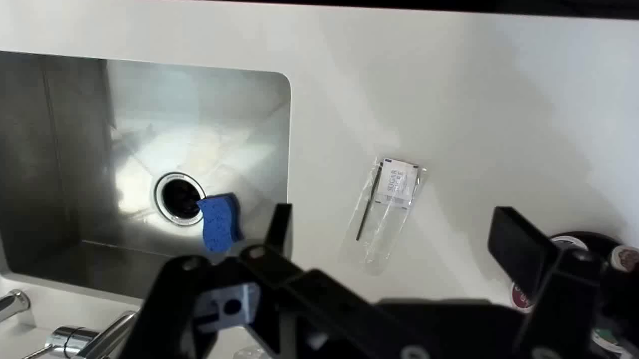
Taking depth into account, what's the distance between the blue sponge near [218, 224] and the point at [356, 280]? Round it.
Between the blue sponge near [218, 224] and the point at [356, 280], the distance is 0.33 metres.

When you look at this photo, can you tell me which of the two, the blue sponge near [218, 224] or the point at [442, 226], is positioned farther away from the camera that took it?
Of the blue sponge near [218, 224] and the point at [442, 226], the one farther from the camera is the blue sponge near [218, 224].

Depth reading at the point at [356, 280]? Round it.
Measured from the camera, the point at [356, 280] is 0.54 metres away.

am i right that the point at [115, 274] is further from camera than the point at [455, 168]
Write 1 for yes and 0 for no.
1

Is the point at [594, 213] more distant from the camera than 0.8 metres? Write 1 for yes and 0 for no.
0

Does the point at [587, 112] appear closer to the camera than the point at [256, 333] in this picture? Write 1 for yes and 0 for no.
0

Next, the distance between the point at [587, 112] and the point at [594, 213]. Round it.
The distance separating the point at [587, 112] and the point at [594, 213] is roughly 0.13 metres.

